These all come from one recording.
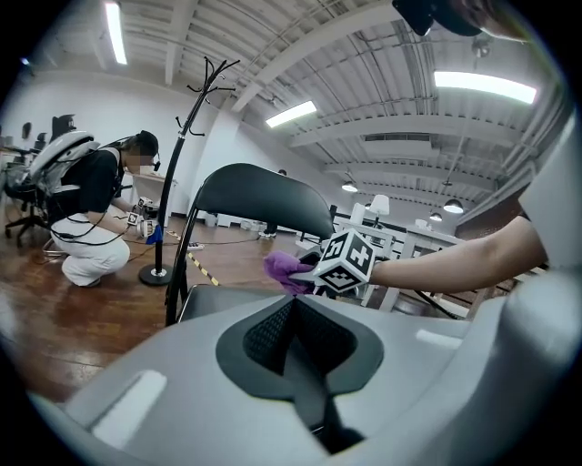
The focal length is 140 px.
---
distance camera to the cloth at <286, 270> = 0.3 m.
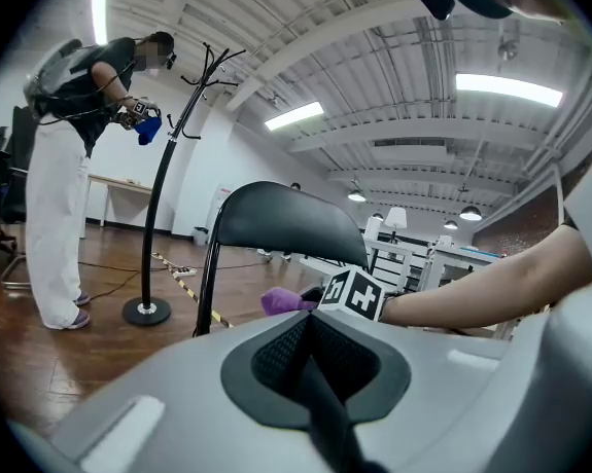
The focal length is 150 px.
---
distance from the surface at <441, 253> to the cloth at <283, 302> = 0.7 m.
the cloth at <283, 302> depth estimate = 0.3 m.
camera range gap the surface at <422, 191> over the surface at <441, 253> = 3.4 m.
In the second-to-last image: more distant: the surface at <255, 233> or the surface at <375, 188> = The surface at <375, 188>.
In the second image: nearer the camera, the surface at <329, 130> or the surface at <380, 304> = The surface at <380, 304>.
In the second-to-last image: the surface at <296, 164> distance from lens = 4.0 m.
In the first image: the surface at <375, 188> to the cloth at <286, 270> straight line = 5.5 m.
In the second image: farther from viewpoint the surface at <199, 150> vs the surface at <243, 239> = The surface at <199, 150>.
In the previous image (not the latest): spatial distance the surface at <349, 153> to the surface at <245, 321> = 4.6 m.
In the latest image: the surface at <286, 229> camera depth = 0.4 m.
